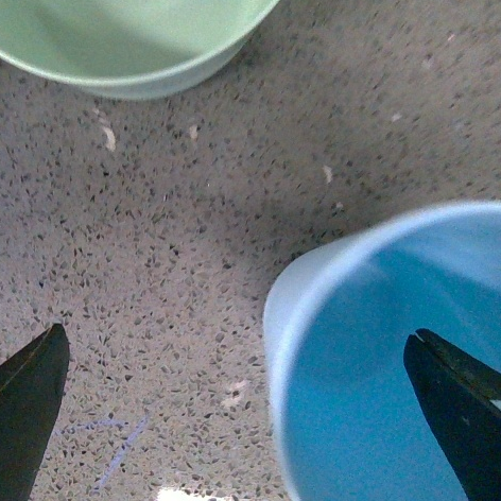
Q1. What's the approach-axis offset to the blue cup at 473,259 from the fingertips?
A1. 1.8 cm

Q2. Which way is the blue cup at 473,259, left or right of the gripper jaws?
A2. right

